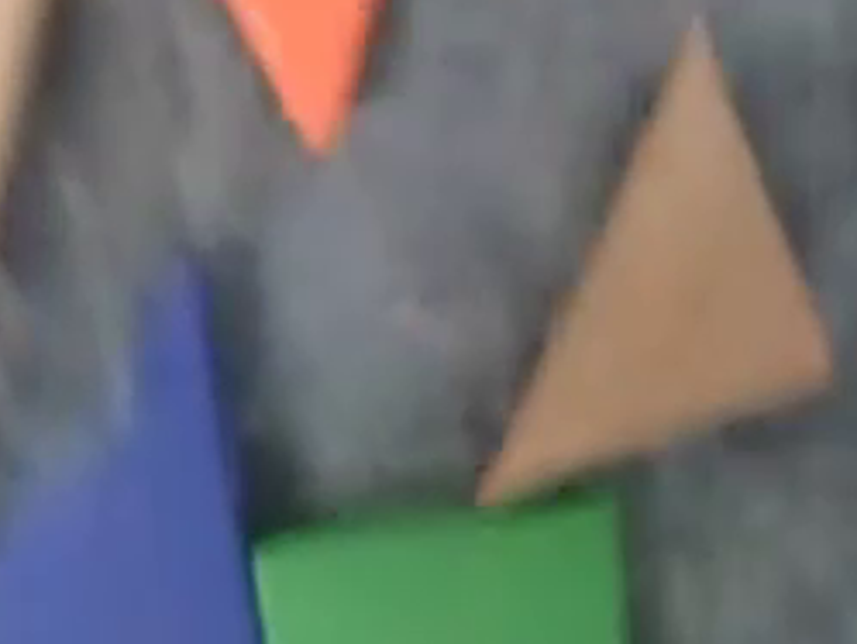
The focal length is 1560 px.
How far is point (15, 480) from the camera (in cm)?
15.6
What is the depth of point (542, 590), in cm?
15.1
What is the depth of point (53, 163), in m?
0.146
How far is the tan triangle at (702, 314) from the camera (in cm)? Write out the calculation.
Physical span ≈ 2.5 cm
Edges: (587, 262), (831, 374)
Span in the image = √((831 - 587)² + (374 - 262)²) = 268 px
Depth = focal length · physical span / span in the image = 1560 · 2.5 / 268 = 14.6 cm
